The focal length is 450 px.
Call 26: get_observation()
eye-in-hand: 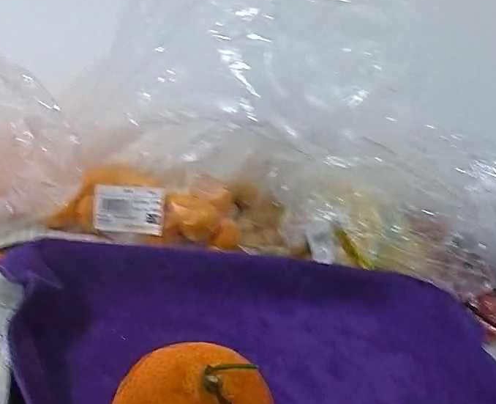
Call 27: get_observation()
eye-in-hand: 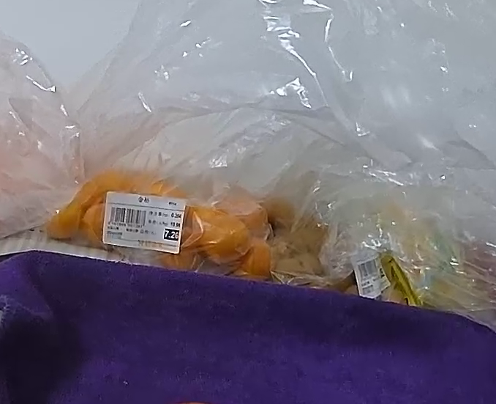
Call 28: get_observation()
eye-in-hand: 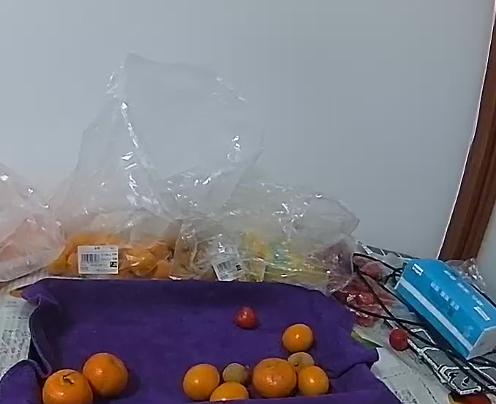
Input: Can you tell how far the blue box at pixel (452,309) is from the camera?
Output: Approx. 545 mm
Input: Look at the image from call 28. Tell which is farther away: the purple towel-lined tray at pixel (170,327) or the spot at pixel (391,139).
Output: The spot at pixel (391,139)
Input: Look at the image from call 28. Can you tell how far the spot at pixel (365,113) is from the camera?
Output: Approx. 720 mm
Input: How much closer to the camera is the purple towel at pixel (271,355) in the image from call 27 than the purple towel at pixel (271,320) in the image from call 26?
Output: 65 mm
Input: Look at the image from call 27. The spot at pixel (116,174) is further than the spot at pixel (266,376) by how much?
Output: Approx. 56 mm
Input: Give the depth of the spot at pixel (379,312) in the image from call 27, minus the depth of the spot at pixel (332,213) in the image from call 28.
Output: -201 mm
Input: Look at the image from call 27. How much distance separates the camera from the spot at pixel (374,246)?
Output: Approx. 298 mm
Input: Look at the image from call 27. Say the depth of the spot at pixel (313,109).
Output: Approx. 148 mm
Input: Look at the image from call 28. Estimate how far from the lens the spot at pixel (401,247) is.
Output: Approx. 834 mm
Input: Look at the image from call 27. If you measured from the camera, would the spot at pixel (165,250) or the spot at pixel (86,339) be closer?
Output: The spot at pixel (86,339)
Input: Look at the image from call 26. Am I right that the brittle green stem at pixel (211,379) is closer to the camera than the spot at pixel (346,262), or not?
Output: Yes
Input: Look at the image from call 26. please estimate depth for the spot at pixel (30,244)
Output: Approx. 257 mm
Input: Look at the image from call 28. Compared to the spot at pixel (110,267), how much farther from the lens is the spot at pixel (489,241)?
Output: Approx. 230 mm
